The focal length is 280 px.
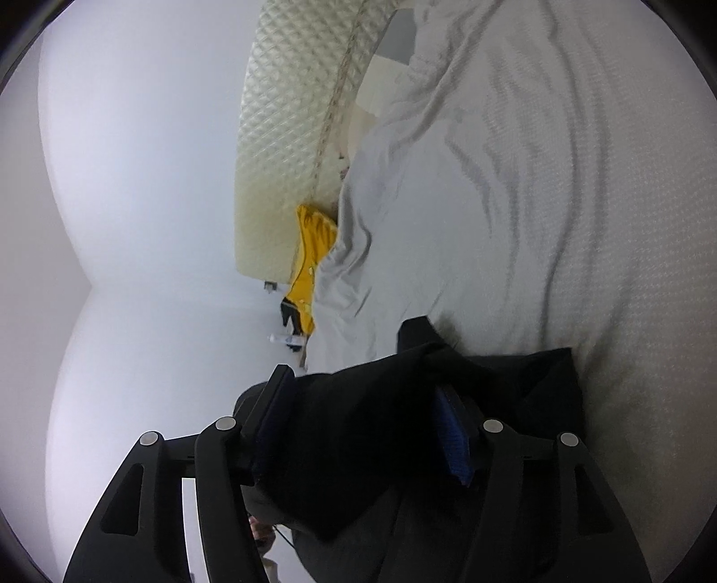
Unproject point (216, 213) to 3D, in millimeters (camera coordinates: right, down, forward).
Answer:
(-714, -420, 1199)

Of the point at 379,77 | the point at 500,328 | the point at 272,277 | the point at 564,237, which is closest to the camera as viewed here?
the point at 564,237

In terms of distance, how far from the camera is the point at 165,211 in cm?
113.6

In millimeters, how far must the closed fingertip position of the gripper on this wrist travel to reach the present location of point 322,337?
742

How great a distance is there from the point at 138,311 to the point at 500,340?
2164mm

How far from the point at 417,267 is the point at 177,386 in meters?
1.65

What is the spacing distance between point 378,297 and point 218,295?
1.52 m

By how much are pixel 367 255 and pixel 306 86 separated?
25.74 inches

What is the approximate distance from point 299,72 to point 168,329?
1719 mm

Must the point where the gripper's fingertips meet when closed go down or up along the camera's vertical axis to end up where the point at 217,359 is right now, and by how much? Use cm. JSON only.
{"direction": "down", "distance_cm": 36.7}

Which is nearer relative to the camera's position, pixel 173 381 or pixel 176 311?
pixel 173 381

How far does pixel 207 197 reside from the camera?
1.12 m

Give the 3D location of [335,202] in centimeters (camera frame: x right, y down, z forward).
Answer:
(-10.0, -40.6, 112.4)

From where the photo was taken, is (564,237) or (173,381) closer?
(564,237)

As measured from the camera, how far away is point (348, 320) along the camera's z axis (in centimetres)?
71.2

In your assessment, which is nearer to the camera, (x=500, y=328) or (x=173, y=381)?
(x=500, y=328)

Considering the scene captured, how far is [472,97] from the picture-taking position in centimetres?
27.2

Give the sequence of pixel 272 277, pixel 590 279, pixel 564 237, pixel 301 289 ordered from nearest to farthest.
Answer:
1. pixel 590 279
2. pixel 564 237
3. pixel 301 289
4. pixel 272 277

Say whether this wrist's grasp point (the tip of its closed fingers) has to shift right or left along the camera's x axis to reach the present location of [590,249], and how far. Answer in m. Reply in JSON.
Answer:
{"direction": "right", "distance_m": 0.168}

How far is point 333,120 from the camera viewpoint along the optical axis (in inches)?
33.03

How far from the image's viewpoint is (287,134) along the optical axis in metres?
0.88

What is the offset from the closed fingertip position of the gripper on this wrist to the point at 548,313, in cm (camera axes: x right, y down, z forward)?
(15.3, -2.3, 5.5)

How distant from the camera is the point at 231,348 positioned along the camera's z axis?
5.421 feet

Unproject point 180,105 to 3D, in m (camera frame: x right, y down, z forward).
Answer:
(-0.725, -0.779, 0.730)

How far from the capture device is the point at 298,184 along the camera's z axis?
1.05 metres

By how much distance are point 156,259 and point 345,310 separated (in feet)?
4.71

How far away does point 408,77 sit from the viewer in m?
0.38
